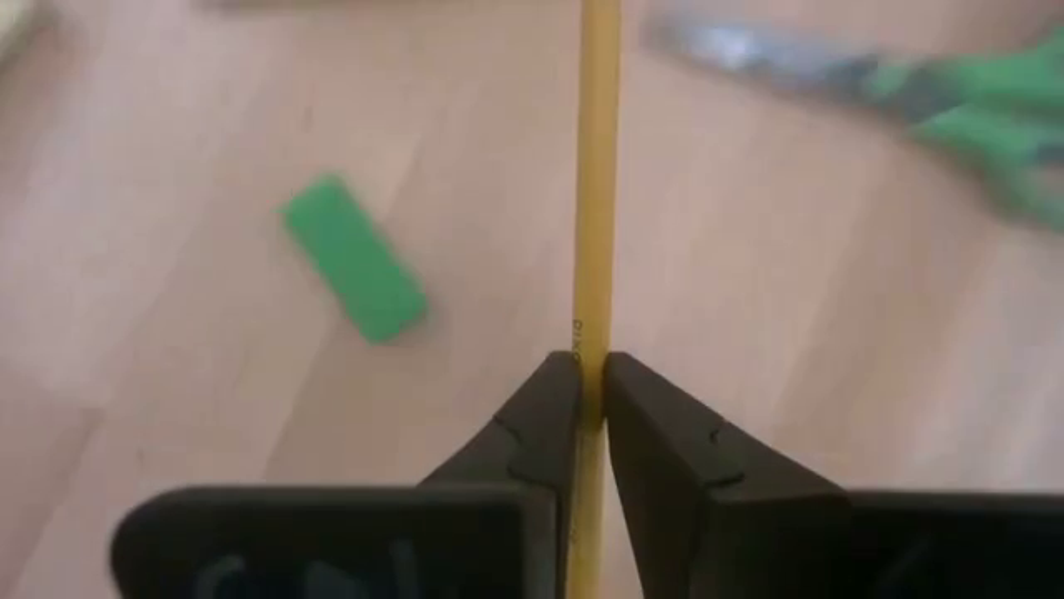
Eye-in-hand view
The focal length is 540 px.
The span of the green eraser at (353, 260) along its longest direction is 5.2 cm.
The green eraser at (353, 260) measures 2.2 cm across.
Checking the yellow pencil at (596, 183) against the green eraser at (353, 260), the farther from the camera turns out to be the green eraser.
